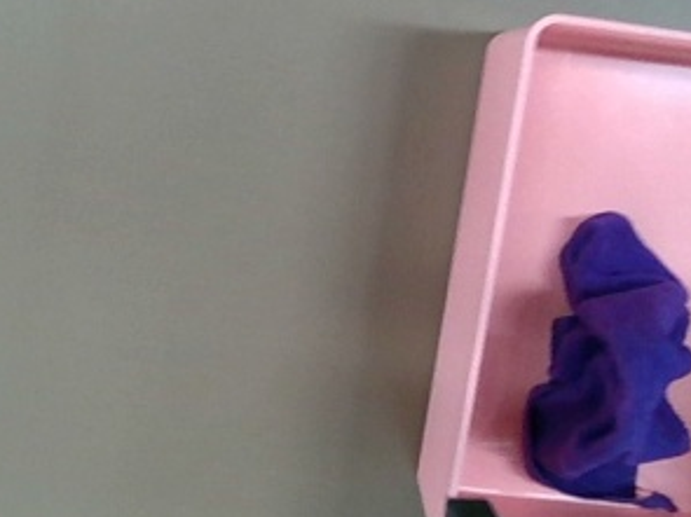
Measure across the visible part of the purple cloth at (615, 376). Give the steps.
Actual span ≈ 17.1 cm
Edges: (597, 496), (637, 237)
Apparent span = √((637 - 597)² + (496 - 237)²) = 262 px
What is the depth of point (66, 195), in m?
0.562
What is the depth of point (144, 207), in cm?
56.4
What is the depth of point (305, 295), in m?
0.578
